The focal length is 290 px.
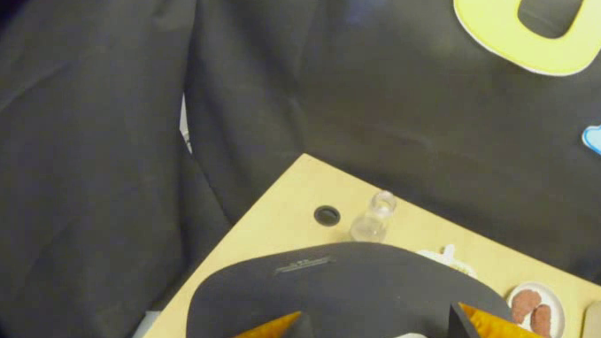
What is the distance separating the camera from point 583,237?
1.501 ft

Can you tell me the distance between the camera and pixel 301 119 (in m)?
0.692

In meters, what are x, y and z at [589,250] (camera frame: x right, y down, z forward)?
(0.826, 0.268, 0.462)

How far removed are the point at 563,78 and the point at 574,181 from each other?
0.290m

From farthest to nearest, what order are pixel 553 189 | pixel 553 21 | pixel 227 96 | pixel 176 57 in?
pixel 227 96 > pixel 176 57 > pixel 553 189 > pixel 553 21

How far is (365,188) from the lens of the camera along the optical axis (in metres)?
0.688

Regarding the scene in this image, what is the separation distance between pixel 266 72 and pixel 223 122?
0.726 ft

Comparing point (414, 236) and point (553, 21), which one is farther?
point (414, 236)

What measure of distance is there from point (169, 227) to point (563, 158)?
45.54 inches

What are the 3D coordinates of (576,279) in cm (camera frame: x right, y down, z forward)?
(78.1, 36.9, 46.3)

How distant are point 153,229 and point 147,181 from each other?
200 mm

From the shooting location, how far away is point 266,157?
2.678ft

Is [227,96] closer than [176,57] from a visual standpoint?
No

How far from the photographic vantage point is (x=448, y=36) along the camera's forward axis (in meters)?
0.415

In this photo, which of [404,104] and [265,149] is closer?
[404,104]

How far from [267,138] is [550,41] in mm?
712

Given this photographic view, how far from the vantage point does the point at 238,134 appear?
2.627 feet

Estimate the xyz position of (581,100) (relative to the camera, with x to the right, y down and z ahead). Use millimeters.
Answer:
(520, -175, 327)

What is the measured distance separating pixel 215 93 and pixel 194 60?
12.5 centimetres

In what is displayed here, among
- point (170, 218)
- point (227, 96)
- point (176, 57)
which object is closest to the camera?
point (176, 57)

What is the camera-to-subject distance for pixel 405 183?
65.5 centimetres

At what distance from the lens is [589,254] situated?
465 mm

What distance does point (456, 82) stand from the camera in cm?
45.8
